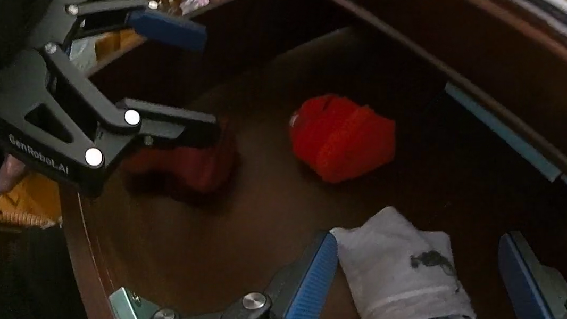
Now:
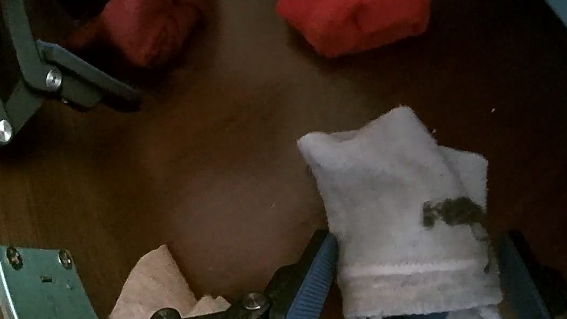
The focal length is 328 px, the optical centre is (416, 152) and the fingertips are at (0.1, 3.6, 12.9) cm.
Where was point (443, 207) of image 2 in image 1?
[422, 256]
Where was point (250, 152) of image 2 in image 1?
[285, 246]
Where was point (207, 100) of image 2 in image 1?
[249, 215]
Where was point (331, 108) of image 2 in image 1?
[338, 216]
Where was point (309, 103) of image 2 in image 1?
[323, 214]
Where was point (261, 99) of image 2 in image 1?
[289, 214]
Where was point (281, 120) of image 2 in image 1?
[305, 226]
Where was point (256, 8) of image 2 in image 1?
[273, 154]
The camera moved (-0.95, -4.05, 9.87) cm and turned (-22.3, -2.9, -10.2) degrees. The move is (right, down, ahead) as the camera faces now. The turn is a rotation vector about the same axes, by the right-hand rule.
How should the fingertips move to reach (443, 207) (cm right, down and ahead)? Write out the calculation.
Match in image 1: (422, 256)
Lens distortion: small
With the camera's turn undone = (422, 256) rotated by (22.3, 2.9, 10.2) degrees = (432, 127)
Shift in y = 127 − 207 = -80 px
Pixels from centre = 127 − 152 = -25 px
Depth = (focal length × move down − pixels from centre × move ahead) / shift = (328 × (-4.05) − (-25) × 9.87) / (-80) = (-1328.4 − (-246.75)) / (-80) = -1081.65 / (-80) = 13.5 cm
Right of the camera = (x − centre x) × depth / focal length = (443 − 416) × 13.5 / 328 = 1.1 cm
Down from the camera = (y − centre y) × depth / focal length = (207 − 152) × 13.5 / 328 = 2.3 cm
Offset = (right, down, depth) − fingertips = (1.1, 2.3, 13.5) − (0.1, 3.6, 12.9) = (1.0, -1.3, 0.6) cm
Would closing now pinch that exact spot? maybe
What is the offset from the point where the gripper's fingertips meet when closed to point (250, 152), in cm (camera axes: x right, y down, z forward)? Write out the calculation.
Match in image 1: (285, 246)
Lens distortion: too large to triangulate
Depth ≈ 15.7 cm
Right of the camera ≈ -8.8 cm
Down from the camera ≈ 0.0 cm
Offset = (right, down, depth) − fingertips = (-8.8, 0.0, 15.7) − (0.1, 3.6, 12.9) = (-8.9, -3.6, 2.8) cm
Would closing now pinch that exact spot? no
